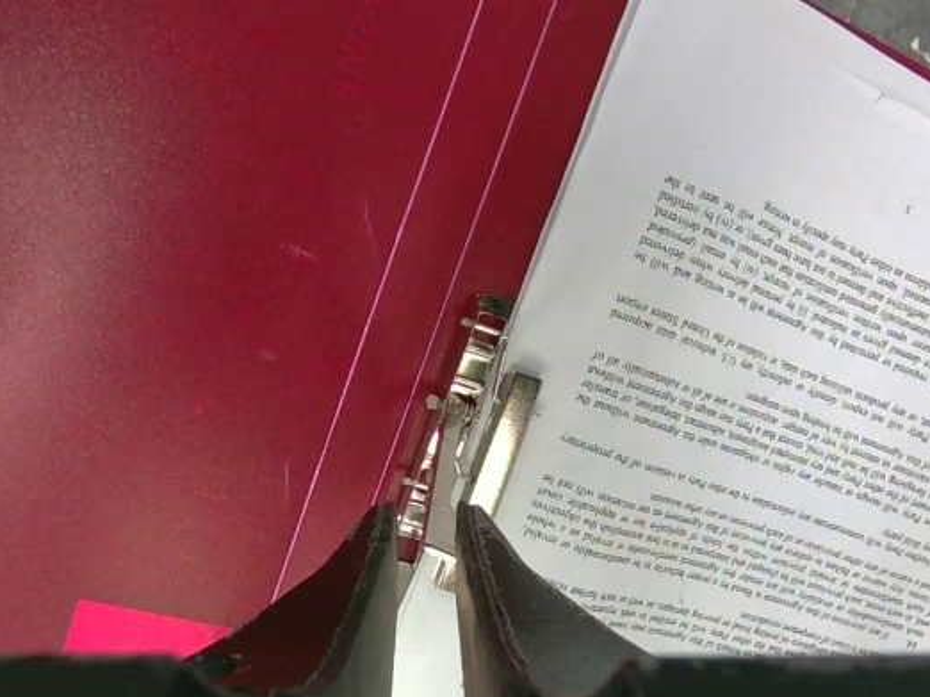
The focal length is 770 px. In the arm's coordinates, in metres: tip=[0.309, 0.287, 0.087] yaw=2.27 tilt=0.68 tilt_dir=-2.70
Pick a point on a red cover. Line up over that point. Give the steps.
Red cover: pixel (98, 239)
Going straight down, the gripper lands at: (377, 433)
Gap right in the picture ≈ -0.070 m
Gap up in the picture ≈ 0.054 m
Picture right, in the arm's axes = (cos(yaw), sin(yaw)) = (cos(2.27), sin(2.27)) = (-0.644, 0.765)
Picture up, in the arm's axes = (-sin(yaw), cos(yaw)) = (-0.765, -0.644)
Move = gap right × picture right + gap up × picture up = -0.070 × (-0.644, 0.765) + 0.054 × (-0.765, -0.644) = (0.004, -0.088) m
Target = tip + move = (0.309, 0.287) + (0.004, -0.088) = (0.313, 0.199) m
Distance to move = √(0.004² + (-0.088)²) = 0.088 m
Already lined up (within 0.02 m)? 0.088 ≥ 0.02, so no
